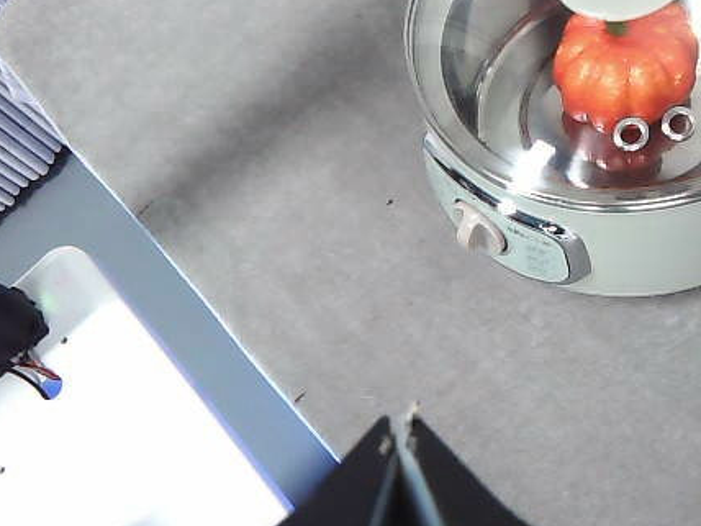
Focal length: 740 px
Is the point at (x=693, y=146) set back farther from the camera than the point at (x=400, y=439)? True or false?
true
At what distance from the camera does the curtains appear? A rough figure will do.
curtains not visible
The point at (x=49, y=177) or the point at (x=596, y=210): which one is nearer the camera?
the point at (x=596, y=210)
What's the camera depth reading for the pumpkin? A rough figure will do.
41 cm
